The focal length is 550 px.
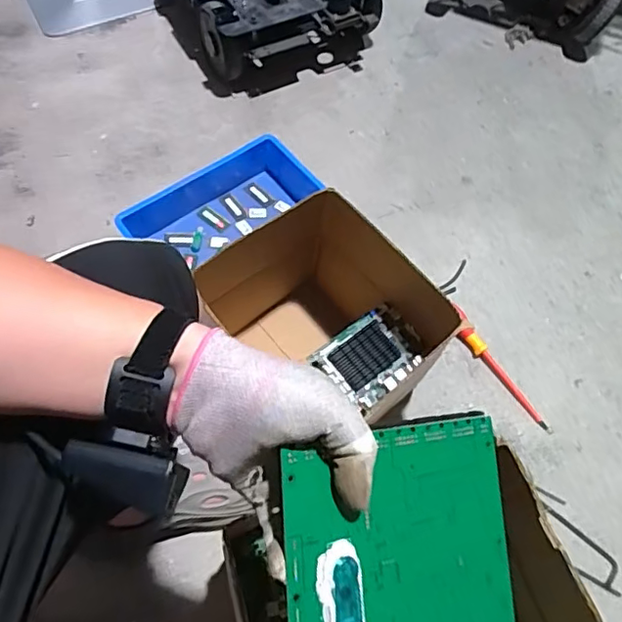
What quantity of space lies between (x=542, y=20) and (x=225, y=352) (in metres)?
1.49

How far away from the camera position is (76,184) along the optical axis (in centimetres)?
103.8

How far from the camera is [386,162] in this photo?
45.40 inches

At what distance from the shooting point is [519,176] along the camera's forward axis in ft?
3.80

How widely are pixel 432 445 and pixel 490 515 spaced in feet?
0.21

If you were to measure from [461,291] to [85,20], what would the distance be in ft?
3.76

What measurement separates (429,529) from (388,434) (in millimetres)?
61

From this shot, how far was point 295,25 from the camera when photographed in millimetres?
1147

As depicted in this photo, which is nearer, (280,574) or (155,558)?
(280,574)

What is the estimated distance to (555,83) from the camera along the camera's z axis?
4.309 ft

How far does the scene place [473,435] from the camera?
368mm

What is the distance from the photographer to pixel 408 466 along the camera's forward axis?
1.124 feet

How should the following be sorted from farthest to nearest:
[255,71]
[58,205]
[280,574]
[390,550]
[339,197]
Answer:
1. [255,71]
2. [58,205]
3. [339,197]
4. [390,550]
5. [280,574]

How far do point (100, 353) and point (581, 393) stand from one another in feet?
2.83

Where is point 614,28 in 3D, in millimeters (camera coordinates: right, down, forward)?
(805, -754, 1421)

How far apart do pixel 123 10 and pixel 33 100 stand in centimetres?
38.4

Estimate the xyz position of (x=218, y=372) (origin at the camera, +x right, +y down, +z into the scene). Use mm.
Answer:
(-51, 32, 301)

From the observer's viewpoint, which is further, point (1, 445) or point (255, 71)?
point (255, 71)

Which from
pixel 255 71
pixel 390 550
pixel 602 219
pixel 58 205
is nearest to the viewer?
pixel 390 550

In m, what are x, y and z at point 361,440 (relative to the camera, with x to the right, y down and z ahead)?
(0.026, 0.067, 0.303)

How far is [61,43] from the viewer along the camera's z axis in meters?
1.17

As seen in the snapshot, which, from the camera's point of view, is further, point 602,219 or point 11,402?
point 602,219

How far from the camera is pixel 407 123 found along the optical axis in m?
1.20
